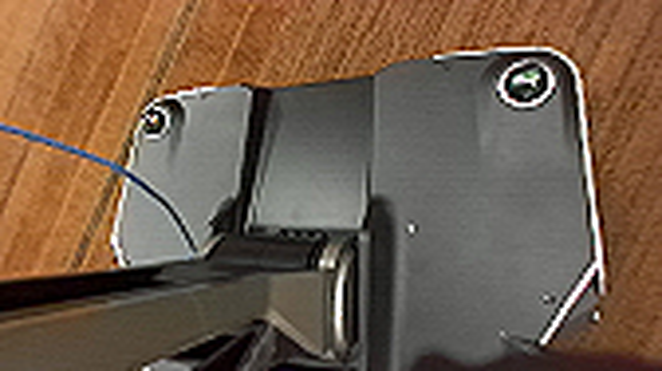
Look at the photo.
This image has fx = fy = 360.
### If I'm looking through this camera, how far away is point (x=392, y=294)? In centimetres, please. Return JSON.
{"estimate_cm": 39.5}

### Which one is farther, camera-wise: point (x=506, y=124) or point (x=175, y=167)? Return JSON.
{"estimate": "point (x=175, y=167)"}

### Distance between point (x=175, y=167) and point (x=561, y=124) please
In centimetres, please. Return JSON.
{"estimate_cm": 52.0}

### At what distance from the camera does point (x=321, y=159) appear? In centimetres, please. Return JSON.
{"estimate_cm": 50.4}

